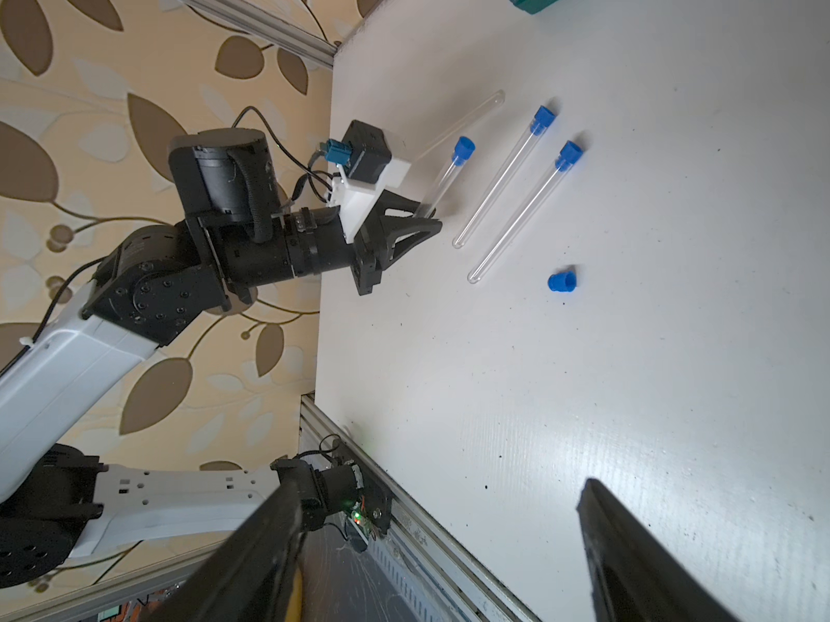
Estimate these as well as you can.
If the blue stopper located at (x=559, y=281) were slid straight up to the top edge of the photo, would it still be in the right half? Return JSON.
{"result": "yes"}
If the gripper swept sideways toward the blue stopper, which of its sides, right or left, would the gripper reach first, as seen from the camera? Return JSON.
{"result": "left"}
